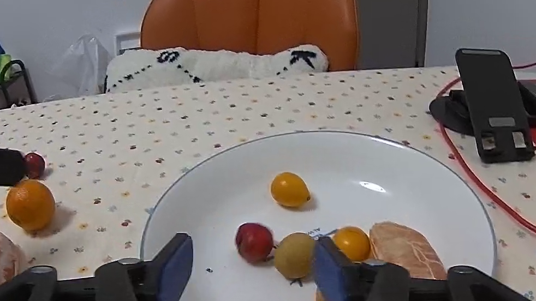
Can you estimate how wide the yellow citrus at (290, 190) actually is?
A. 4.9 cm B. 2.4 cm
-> B
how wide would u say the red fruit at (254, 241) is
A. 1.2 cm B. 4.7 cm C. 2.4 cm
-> C
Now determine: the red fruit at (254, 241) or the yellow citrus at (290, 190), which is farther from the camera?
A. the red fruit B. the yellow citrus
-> B
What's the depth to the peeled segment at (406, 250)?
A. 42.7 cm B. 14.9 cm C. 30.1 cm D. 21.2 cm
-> D
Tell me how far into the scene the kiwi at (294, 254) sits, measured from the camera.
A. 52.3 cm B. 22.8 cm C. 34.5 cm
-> B
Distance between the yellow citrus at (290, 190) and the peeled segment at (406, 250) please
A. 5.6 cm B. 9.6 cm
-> B
